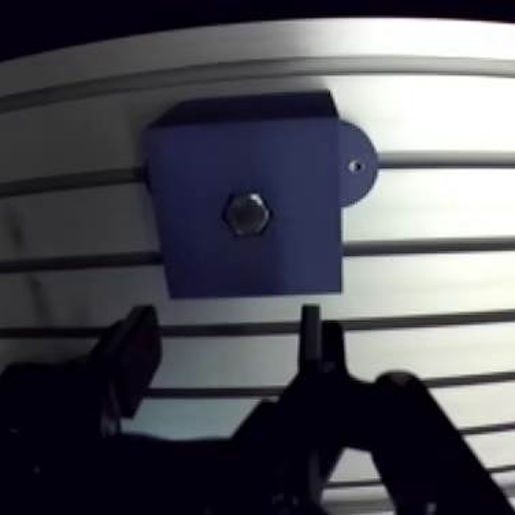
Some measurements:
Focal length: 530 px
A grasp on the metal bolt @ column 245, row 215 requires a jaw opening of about 18 mm.
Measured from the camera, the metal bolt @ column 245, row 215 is 202 mm away.
